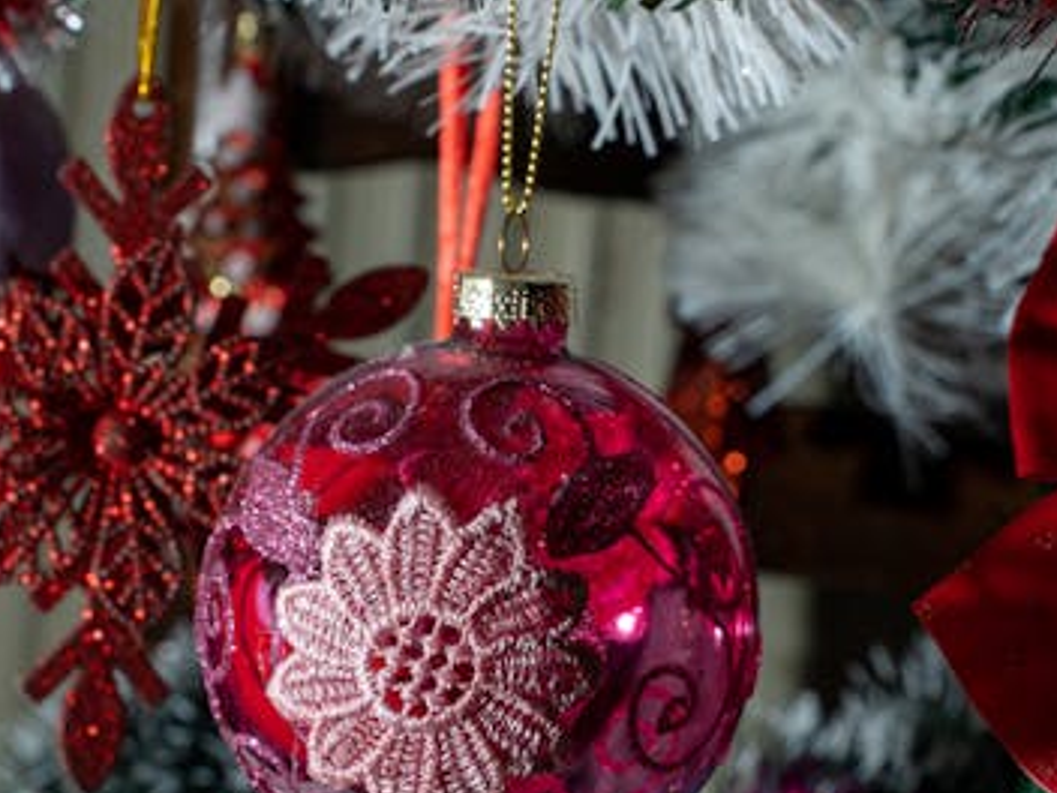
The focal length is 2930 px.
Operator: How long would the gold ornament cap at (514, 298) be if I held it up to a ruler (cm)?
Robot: 1.7
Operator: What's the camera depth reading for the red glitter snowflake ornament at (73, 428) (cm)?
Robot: 48.0
